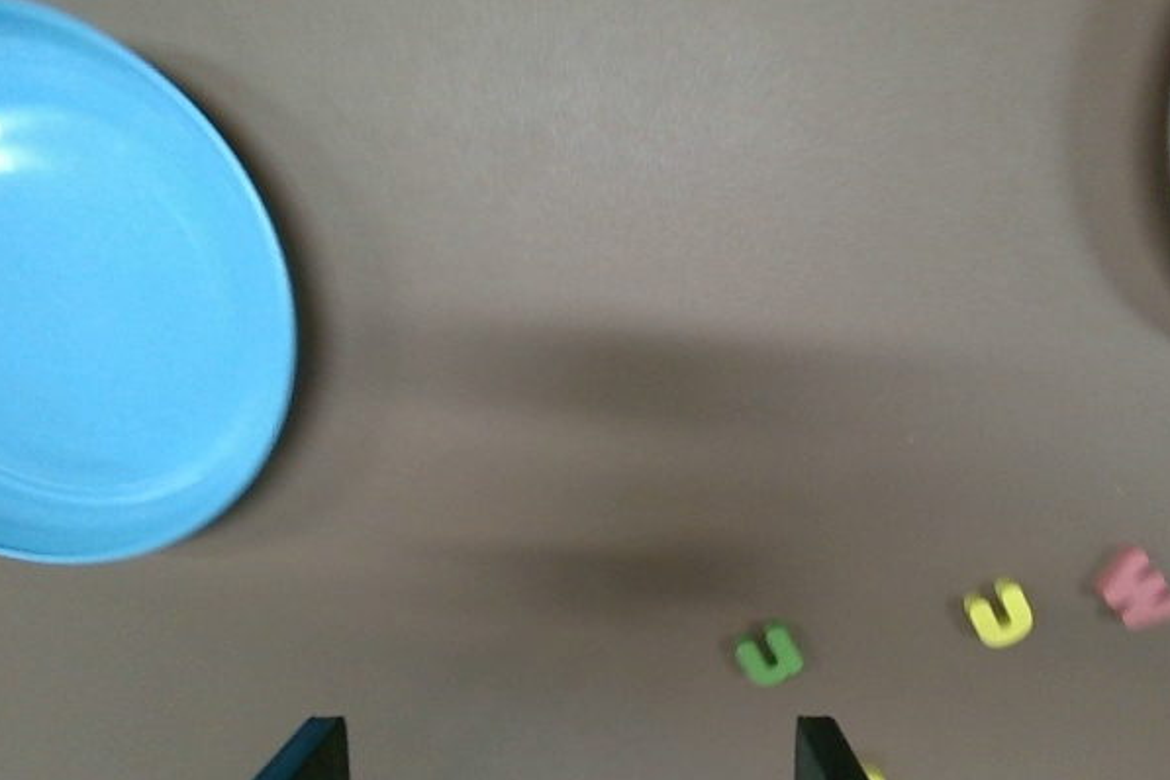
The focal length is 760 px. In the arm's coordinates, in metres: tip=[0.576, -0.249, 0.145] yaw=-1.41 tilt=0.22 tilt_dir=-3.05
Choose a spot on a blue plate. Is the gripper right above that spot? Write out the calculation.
Blue plate: pixel (106, 298)
Going straight down, the gripper lands at: (600, 485)
Gap right in the image ≈ -0.183 m
Gap up in the image ≈ 0.080 m
Image right, in the arm's axes = (cos(yaw), sin(yaw)) = (cos(-1.41), sin(-1.41)) = (0.160, -0.987)
Image up, in the arm's axes = (-sin(yaw), cos(yaw)) = (0.987, 0.160)
Move = gap right × image right + gap up × image up = -0.183 × (0.160, -0.987) + 0.080 × (0.987, 0.160) = (0.050, 0.193) m
Goal = tip + move = (0.576, -0.249) + (0.050, 0.193) = (0.626, -0.056) m
Distance to move = √(0.050² + 0.193²) = 0.199 m
Lined up (within 0.02 m)? 0.199 ≥ 0.02, so no
